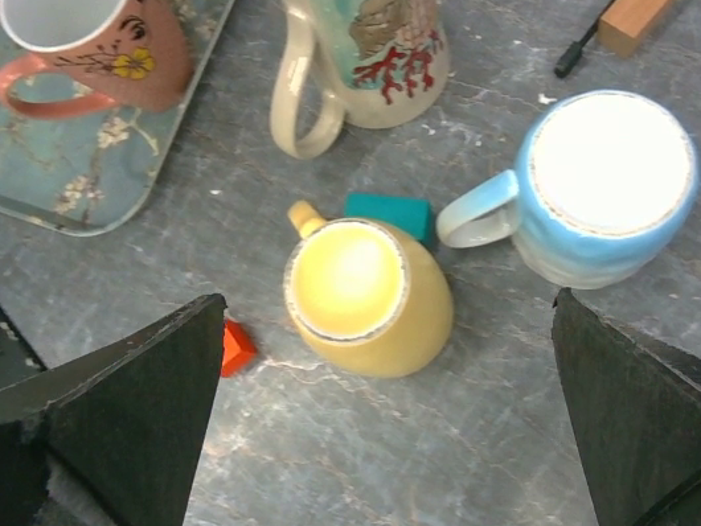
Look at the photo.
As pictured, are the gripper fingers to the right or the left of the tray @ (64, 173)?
Right.

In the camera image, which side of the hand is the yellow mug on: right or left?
Left.

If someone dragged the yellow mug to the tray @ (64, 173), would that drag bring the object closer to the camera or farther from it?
Farther.

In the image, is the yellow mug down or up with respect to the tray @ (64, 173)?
Down.

